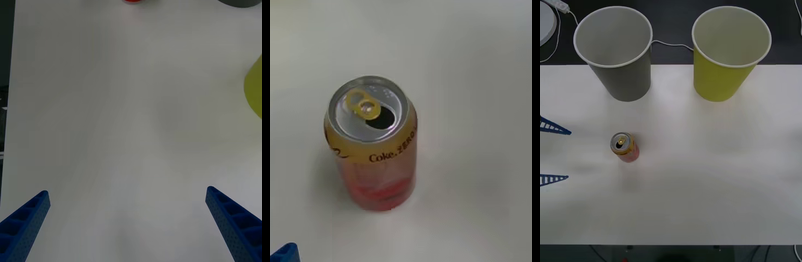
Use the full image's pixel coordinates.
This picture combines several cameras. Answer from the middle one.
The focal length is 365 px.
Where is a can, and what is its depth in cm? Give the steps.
Location: (372, 156)
Edge pixels: (327, 144), (416, 144)
Size in the image = 416 - 327 = 89 px
Physical size ≈ 6.3 cm
Depth = focal length · physical size / size in the image = 365 · 6.3 / 89 = 25.8 cm
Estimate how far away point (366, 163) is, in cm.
24.5
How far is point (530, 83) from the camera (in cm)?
41.9
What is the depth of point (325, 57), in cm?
42.3
